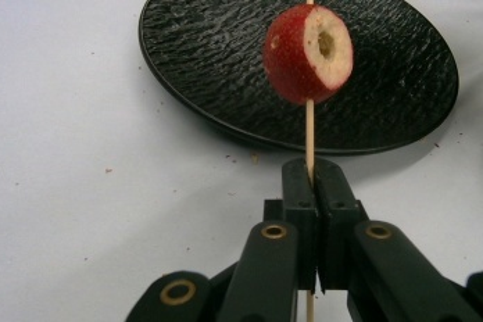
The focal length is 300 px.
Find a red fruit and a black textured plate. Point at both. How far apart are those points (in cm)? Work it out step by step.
Red fruit: at (307, 47), depth ≈ 8.7 cm
Black textured plate: at (200, 35), depth ≈ 19.4 cm
Difference across the image ≈ 7.7 cm
Depth difference = 19.4 - 8.7 = 10.7 cm
Distance = √(difference across the image² + depth difference²) = √(7.7² + 10.7²) = 13.2 cm
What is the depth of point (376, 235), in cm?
7.0
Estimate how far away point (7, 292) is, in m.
0.111
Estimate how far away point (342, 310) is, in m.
0.120
